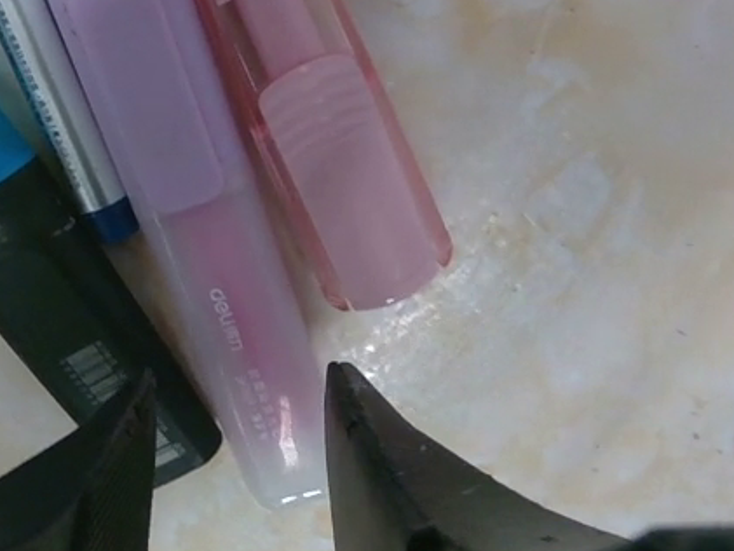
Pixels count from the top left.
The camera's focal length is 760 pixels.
Question: How far into the scene is the surface at <452, 525>, counting from the camera, in cm?
Answer: 7.5cm

Question: Is the distance from the camera to the surface at <192, 138> smaller than the distance from the camera to the surface at <726, 271>?
Answer: yes

Question: Find the depth of the surface at <532, 457>. I need it in cm.
Answer: 18.6cm

Question: camera to the surface at <339, 180> distance pls
I need it in cm.
Answer: 14.0cm

Question: What is the depth value of the surface at <480, 173>, in cm?
Answer: 15.7cm

